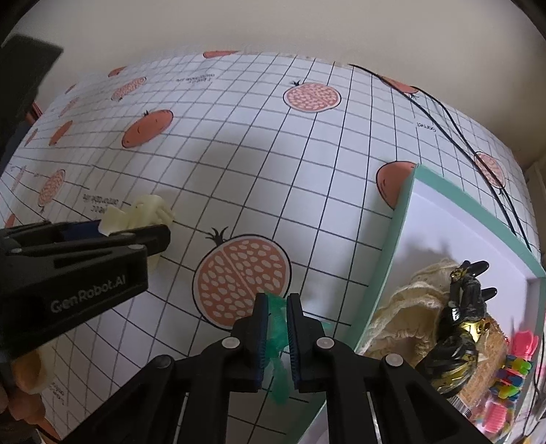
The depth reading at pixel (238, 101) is 232 millimeters.
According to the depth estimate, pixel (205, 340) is 130 millimeters from the camera.
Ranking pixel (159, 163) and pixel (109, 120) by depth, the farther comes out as pixel (109, 120).
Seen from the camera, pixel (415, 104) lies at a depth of 233 millimeters.
